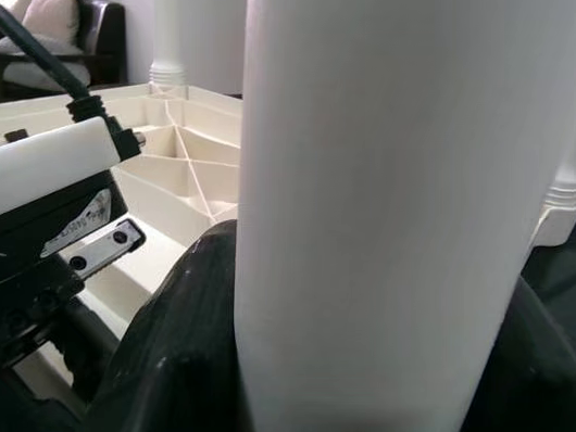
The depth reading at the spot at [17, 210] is 112 millimetres.
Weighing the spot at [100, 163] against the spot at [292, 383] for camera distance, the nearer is the spot at [292, 383].
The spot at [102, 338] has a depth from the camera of 183 millimetres.
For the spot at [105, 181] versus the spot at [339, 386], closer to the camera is the spot at [339, 386].
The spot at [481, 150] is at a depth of 53 millimetres.
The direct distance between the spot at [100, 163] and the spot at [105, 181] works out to 6 millimetres.
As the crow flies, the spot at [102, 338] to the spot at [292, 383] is 151 millimetres.
